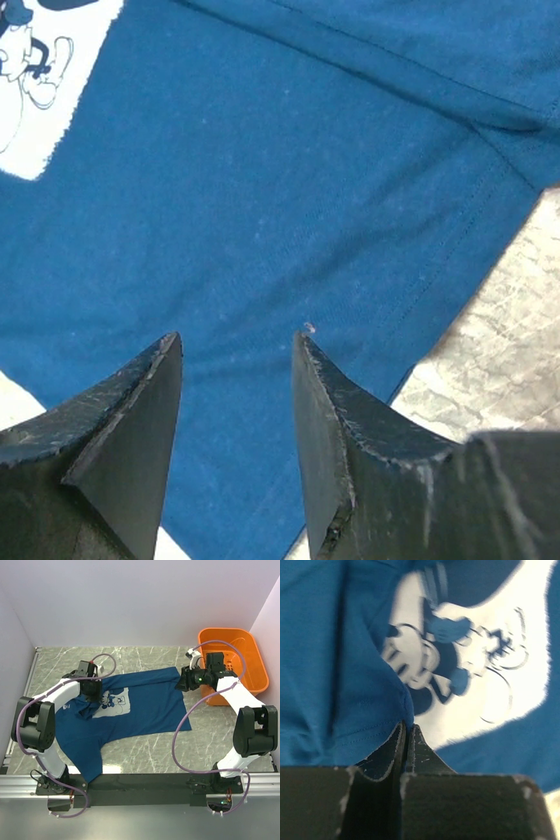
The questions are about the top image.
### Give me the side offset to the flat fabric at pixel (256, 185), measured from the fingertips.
0.6 cm right

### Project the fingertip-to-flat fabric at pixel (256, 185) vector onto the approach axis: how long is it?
14.0 cm

